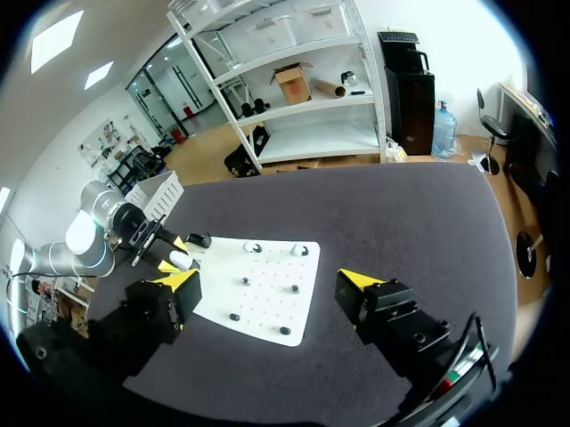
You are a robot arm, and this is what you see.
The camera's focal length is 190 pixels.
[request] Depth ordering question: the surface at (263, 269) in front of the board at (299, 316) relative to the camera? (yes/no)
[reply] no
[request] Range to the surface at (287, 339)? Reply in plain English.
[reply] The camera sees the surface at (287, 339) at a depth of 20.2 centimetres.
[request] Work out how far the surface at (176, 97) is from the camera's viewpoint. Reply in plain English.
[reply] In camera coordinates, the surface at (176, 97) has a depth of 326.6 centimetres.
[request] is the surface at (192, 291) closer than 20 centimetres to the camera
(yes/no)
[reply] yes
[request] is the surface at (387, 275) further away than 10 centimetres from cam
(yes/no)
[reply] yes
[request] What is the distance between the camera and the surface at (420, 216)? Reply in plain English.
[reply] Seen from the camera, the surface at (420, 216) lies at a depth of 23.8 centimetres.
